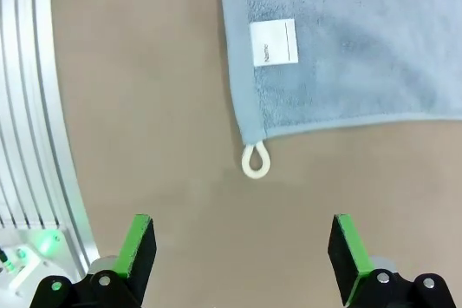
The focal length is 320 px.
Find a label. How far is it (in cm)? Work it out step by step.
Location: (274, 42)
Opposite edges: (271, 20), (276, 65)
Size in pixels = sqrt((276 - 271)^2 + (65 - 20)^2) = 45 px
Real size: about 3.4 cm
Depth = focal length * real size / size in pixels = 320 * 3.4 / 45 = 24.2 cm
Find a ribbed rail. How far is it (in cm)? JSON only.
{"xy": [4, 102], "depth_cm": 35.8}
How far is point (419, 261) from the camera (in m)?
0.290
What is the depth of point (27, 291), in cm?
34.7
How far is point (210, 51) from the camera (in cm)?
22.2
